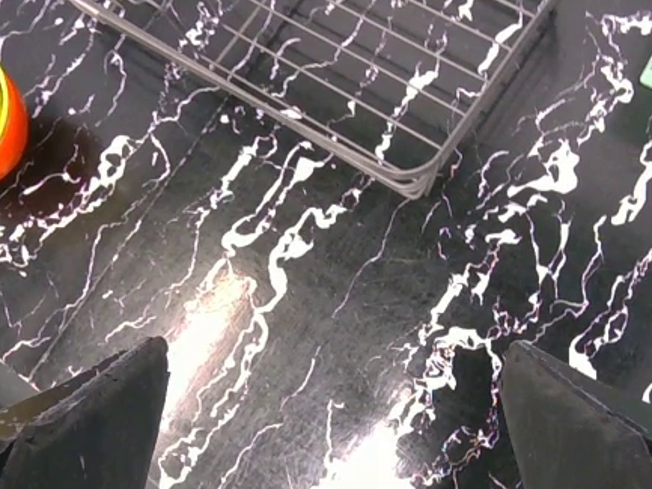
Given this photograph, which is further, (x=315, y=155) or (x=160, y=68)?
(x=160, y=68)

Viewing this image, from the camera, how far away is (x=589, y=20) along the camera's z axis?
0.447 metres

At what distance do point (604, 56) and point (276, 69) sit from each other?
249 millimetres

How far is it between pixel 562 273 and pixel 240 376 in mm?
239

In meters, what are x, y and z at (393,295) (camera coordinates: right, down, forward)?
(0.048, 0.037, 0.420)

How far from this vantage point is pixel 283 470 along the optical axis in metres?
0.403

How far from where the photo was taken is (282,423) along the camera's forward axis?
0.411m

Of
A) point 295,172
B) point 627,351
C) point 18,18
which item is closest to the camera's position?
point 627,351

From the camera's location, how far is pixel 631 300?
0.392m

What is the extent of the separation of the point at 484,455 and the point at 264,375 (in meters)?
0.161

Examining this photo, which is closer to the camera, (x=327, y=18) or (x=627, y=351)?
(x=627, y=351)

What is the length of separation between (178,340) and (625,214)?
0.334m

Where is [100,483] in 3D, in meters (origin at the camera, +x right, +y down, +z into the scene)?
(-0.042, 0.044, 0.107)

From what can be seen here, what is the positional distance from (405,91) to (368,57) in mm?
42

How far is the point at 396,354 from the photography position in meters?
0.410

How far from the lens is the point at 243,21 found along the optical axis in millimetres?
496

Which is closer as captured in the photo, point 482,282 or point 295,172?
point 482,282

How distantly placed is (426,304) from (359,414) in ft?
0.296

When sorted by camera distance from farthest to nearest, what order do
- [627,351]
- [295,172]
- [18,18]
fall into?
[18,18] → [295,172] → [627,351]

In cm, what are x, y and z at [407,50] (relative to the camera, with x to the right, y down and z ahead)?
(6.3, -15.1, 46.5)

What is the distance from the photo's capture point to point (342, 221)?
44.0 centimetres

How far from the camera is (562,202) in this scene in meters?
0.416

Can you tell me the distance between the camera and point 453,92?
17.73 inches
